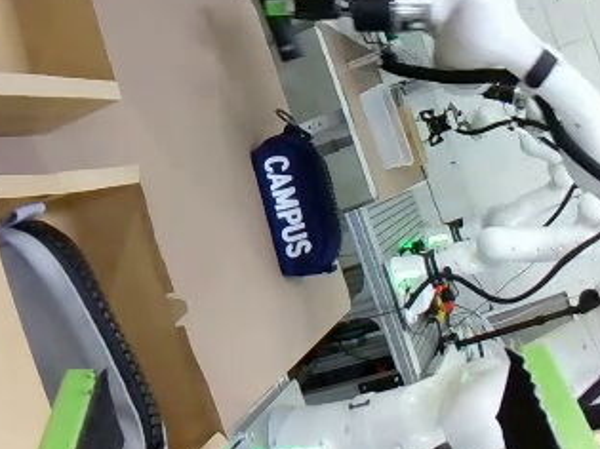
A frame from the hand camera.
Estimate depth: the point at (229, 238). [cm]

Around 86.0 centimeters.

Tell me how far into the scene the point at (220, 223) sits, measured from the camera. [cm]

84.9 centimeters, roughly.

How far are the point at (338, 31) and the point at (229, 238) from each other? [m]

1.426 meters

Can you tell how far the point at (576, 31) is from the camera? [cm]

Somewhere near 308.6 centimeters.

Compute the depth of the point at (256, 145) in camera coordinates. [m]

It's roughly 1.041 meters from the lens.

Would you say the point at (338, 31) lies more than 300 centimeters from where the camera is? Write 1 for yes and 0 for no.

0

